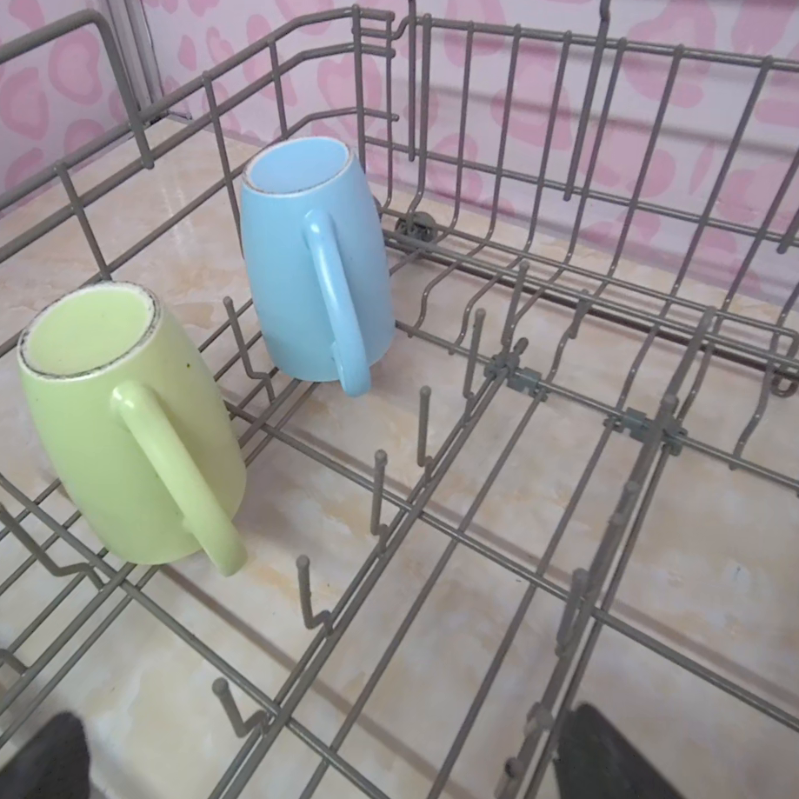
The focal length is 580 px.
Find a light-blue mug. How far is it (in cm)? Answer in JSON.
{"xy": [317, 271], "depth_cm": 27.8}
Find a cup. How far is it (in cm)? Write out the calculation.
Position in the image: (115, 376)
Edge pixels: (81, 290), (184, 555)
Span in the image = sqrt((184 - 81)^2 + (555 - 290)^2) = 284 px
Actual span: about 11.4 cm
Distance from the camera = focal length * actual span / span in the image = 580 * 11.4 / 284 = 23.3 cm
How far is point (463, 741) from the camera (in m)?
0.249
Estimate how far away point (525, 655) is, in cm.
27.8
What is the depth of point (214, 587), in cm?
31.4
